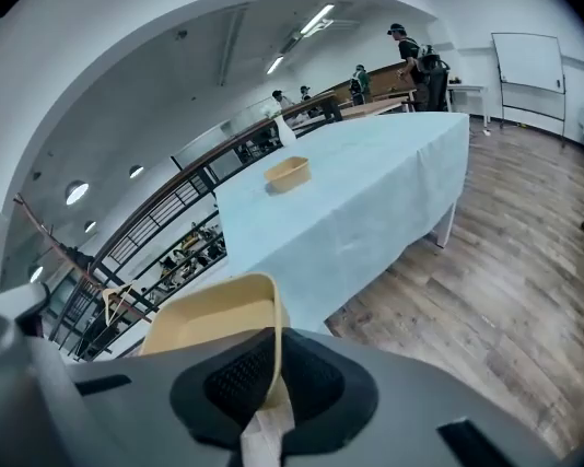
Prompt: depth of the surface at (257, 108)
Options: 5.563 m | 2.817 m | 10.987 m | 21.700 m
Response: 5.563 m

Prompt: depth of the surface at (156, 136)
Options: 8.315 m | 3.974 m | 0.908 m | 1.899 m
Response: 3.974 m

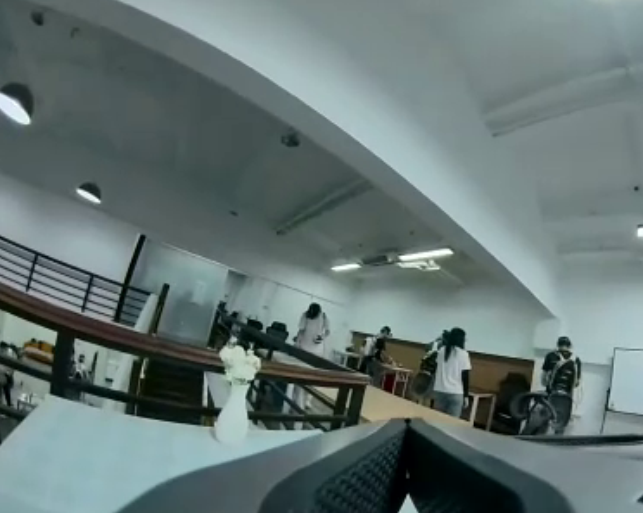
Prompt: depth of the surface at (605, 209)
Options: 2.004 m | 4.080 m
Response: 2.004 m

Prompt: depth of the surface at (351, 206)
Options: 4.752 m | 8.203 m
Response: 4.752 m

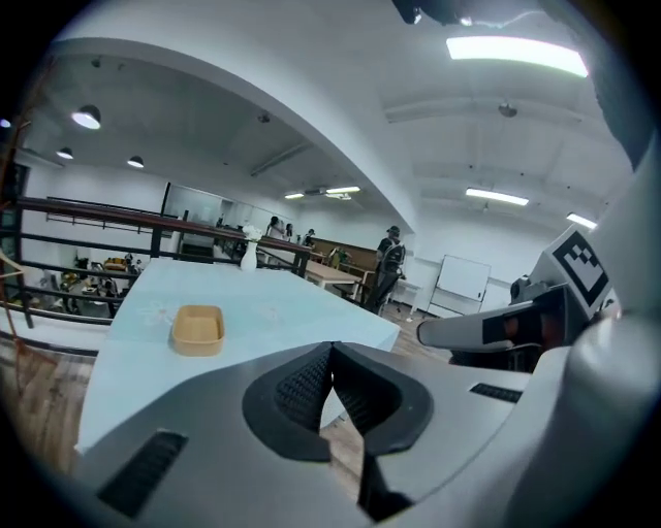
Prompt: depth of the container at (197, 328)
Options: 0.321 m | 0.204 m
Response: 0.321 m

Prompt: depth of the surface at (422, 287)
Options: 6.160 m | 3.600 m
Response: 3.600 m

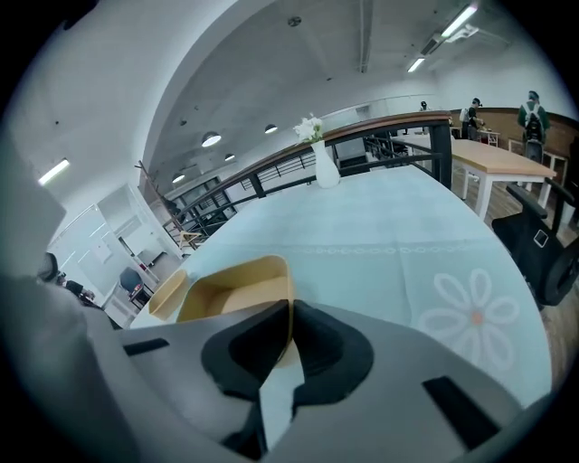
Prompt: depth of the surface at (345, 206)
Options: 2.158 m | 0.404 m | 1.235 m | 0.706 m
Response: 0.404 m

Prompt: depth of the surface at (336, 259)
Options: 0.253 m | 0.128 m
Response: 0.253 m

